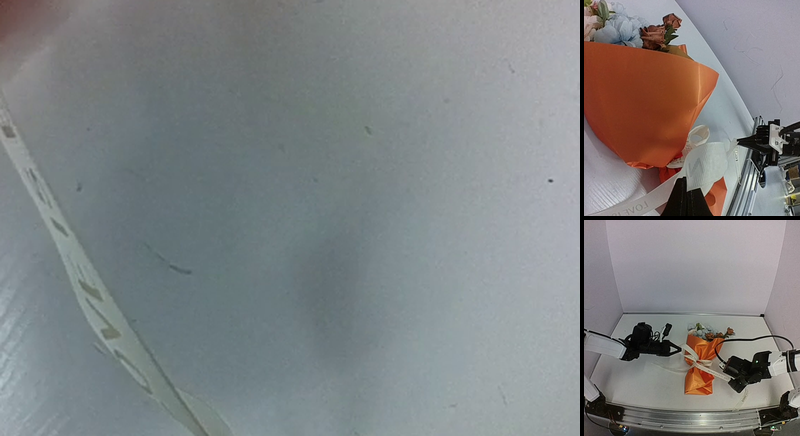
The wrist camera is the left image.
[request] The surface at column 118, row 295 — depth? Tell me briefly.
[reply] 128 millimetres.
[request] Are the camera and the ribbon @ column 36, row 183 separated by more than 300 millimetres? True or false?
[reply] false
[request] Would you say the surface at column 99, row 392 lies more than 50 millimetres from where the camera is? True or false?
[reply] true
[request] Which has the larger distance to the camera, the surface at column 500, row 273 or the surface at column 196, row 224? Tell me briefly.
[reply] The surface at column 500, row 273, I'd say.
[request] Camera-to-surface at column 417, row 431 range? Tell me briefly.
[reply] Close to 176 millimetres.
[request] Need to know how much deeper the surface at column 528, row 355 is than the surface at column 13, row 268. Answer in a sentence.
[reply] It's 83 millimetres farther away.
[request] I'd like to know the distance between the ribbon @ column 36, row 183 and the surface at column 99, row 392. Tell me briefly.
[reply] About 62 millimetres, straight-line.
